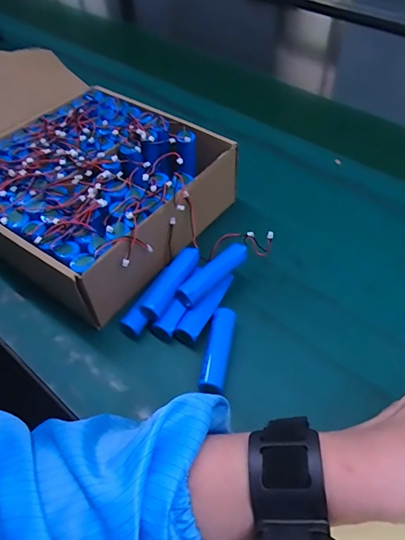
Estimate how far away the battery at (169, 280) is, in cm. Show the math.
Edge pixels: (194, 248), (145, 315)
True size ≈ 6.8 cm
Size in the image = √((194 − 145)² + (315 − 248)²) = 83 px
Focal length ≈ 420 px
Distance = focal length × true size / size in the image = 420 × 6.8 / 83 = 34.4 cm
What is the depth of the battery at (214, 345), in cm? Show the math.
Edge pixels: (225, 308), (209, 393)
True size ≈ 6.7 cm
Size in the image = √((225 − 209)² + (393 − 308)²) = 86 px
Distance = focal length × true size / size in the image = 420 × 6.7 / 86 = 32.7 cm
